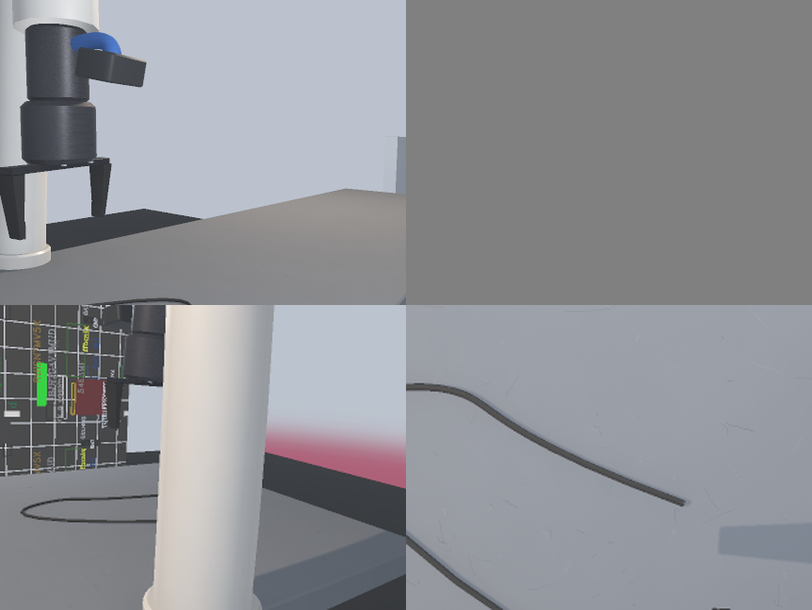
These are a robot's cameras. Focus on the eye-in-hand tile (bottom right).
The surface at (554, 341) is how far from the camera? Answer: approx. 0.232 meters
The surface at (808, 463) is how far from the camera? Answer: approx. 0.236 meters
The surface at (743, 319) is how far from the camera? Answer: approx. 0.230 meters
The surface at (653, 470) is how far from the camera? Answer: approx. 0.238 meters
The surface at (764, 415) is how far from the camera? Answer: approx. 0.234 meters
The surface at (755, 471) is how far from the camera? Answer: approx. 0.237 meters
